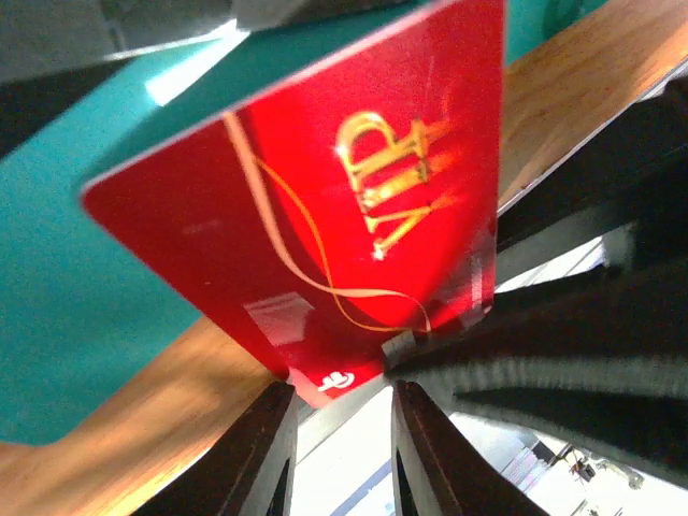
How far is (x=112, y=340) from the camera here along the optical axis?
59mm

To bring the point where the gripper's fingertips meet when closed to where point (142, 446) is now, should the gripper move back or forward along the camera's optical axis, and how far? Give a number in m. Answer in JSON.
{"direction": "back", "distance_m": 0.018}

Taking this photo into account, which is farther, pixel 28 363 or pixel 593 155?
pixel 593 155

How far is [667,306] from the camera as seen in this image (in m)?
0.067

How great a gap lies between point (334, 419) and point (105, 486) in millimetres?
61

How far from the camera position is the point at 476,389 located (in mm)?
95

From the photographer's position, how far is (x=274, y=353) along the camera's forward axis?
0.275 ft

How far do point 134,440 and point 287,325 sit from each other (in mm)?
34

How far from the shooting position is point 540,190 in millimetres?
100

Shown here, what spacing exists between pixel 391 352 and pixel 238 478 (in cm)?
5.6

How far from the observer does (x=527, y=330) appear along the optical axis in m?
0.082

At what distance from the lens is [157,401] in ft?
0.237

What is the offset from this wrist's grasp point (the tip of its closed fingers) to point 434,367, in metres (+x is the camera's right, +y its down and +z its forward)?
(0.021, -0.008, 0.001)

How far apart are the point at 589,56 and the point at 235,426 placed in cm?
11.0

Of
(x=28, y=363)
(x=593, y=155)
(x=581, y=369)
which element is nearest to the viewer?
(x=28, y=363)

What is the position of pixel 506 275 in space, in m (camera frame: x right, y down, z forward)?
(0.042, 0.005, 0.107)

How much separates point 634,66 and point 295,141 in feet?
0.363

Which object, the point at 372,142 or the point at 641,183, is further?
the point at 641,183

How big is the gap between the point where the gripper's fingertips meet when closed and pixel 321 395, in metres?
0.011

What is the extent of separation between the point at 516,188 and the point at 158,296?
0.093 meters

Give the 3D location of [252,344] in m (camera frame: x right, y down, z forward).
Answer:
(-0.017, 0.017, 0.079)

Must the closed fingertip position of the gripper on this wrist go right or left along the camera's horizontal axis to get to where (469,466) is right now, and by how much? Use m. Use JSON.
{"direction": "right", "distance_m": 0.018}

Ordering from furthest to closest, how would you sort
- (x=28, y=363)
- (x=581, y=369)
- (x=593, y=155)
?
(x=593, y=155), (x=581, y=369), (x=28, y=363)

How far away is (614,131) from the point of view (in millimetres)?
94

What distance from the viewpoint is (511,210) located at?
10.4 cm

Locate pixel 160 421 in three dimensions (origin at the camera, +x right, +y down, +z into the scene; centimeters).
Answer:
(-3.3, 3.0, 7.6)

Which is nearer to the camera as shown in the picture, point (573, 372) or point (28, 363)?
point (28, 363)
